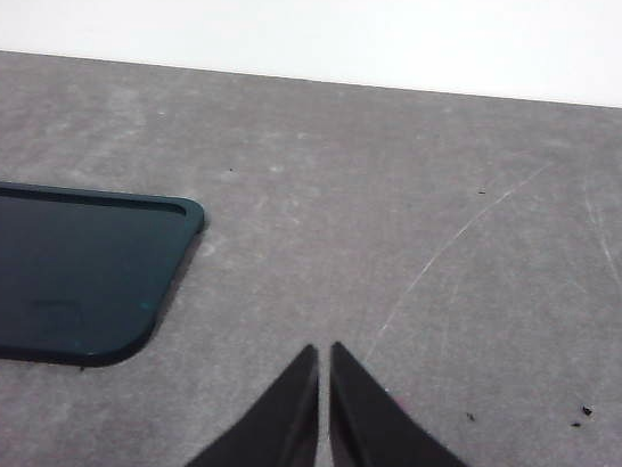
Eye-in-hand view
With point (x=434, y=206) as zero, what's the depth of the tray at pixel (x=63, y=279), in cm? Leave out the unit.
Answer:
-11.5
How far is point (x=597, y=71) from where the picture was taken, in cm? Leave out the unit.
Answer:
65.6
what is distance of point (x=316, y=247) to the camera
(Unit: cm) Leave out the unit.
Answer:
36.5
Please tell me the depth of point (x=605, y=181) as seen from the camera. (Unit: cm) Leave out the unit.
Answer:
49.4
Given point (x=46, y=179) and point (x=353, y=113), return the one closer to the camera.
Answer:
point (x=46, y=179)
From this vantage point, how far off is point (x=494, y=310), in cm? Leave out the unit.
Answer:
32.0
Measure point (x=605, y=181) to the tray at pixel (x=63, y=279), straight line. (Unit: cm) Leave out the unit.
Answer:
47.6
